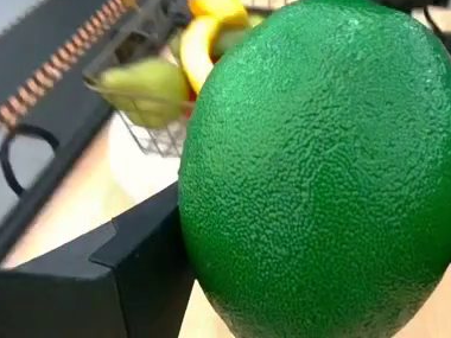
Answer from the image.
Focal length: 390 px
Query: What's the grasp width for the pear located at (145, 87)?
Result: about 81 mm
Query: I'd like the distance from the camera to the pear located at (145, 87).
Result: about 401 mm
